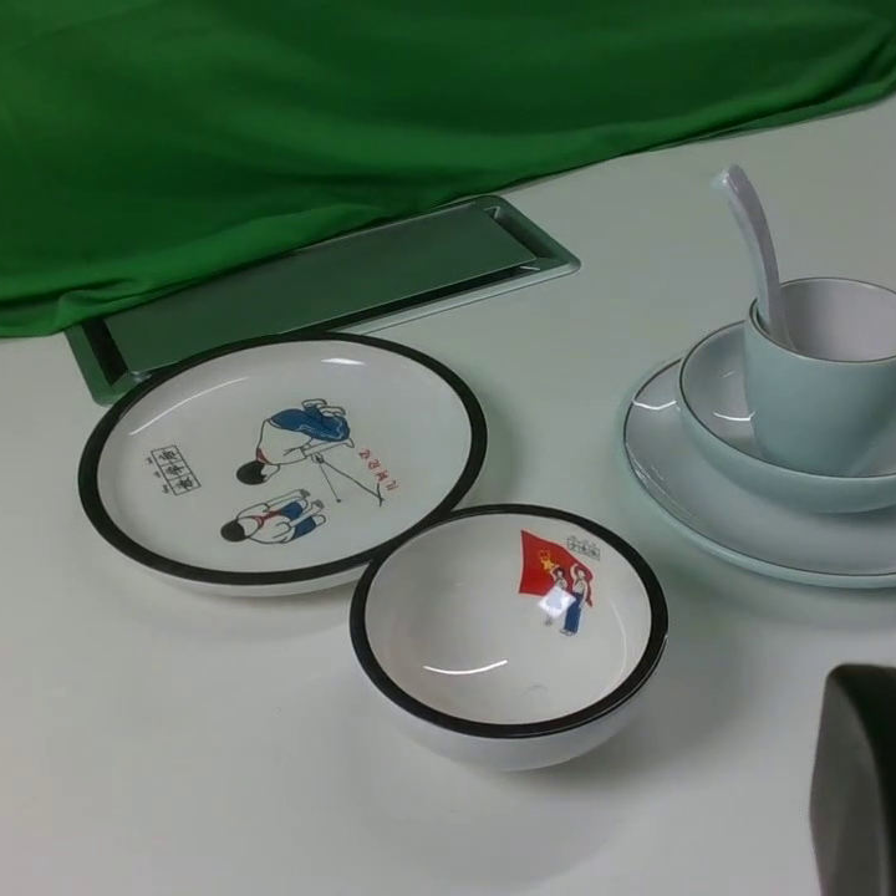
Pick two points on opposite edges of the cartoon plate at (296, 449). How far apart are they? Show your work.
Physical size ≈ 19.0 cm
Edge pixels: (78, 476), (483, 456)
Size in pixels = √((483 - 78)² + (476 - 456)²) = 405 px
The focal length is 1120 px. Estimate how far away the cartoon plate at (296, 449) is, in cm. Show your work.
Distance from the camera = focal length · physical size / size in pixels = 1120 · 19.0 / 405 = 52.5 cm
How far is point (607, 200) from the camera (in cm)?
77.4
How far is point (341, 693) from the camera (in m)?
0.450
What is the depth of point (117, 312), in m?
0.672
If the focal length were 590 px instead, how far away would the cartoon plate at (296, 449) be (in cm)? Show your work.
Distance from the camera = focal length · physical size / size in pixels = 590 · 19.0 / 405 = 27.7 cm
